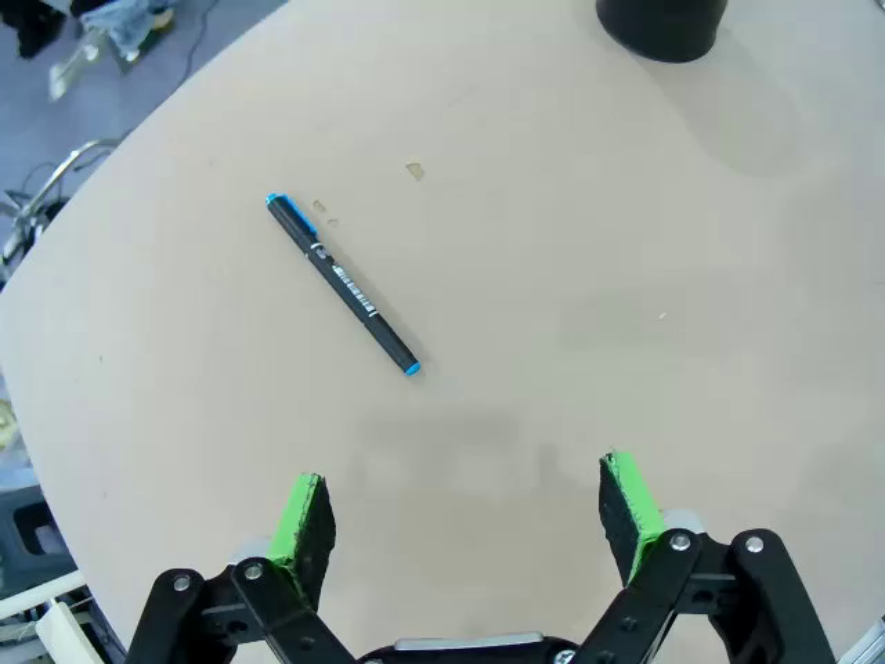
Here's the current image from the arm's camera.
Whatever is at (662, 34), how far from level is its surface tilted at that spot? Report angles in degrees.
89
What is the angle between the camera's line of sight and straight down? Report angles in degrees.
12
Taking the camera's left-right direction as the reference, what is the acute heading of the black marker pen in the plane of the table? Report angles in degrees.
49
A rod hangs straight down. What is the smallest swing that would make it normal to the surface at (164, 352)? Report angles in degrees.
0
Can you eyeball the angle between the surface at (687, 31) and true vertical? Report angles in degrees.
1
